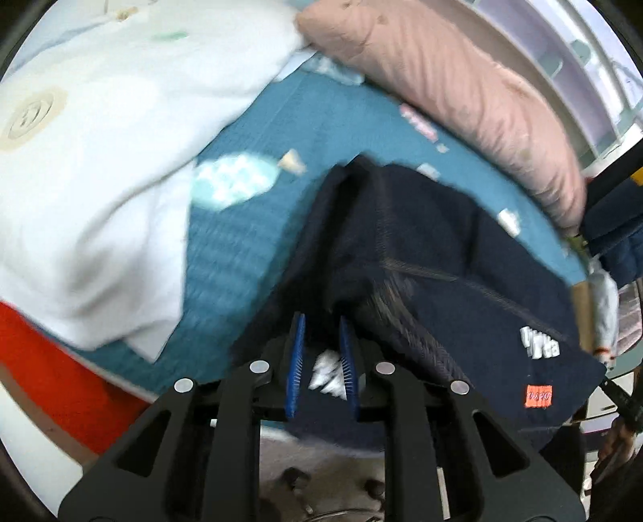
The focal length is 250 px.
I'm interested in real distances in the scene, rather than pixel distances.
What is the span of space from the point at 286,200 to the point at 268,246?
52 millimetres

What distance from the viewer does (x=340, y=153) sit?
27.5 centimetres

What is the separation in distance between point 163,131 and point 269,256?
0.141 meters

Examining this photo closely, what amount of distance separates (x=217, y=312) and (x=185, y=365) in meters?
0.043

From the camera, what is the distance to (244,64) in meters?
0.229

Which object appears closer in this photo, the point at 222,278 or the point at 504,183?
the point at 222,278

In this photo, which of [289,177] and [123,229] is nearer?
[123,229]

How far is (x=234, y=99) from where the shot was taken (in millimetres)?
226

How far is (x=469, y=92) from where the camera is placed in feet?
1.127

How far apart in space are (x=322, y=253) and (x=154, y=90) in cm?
20.8

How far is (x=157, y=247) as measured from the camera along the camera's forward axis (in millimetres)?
149

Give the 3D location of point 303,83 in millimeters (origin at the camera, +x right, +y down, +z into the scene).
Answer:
(-32, -297, 339)

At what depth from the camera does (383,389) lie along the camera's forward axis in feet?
0.228

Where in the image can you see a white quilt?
(101, 161)

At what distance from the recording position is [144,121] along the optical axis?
0.136m

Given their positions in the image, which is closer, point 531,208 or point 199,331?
point 199,331

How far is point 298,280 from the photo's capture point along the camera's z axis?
0.159 m

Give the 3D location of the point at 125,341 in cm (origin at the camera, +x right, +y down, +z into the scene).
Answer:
(-13.0, 5.5, 11.8)
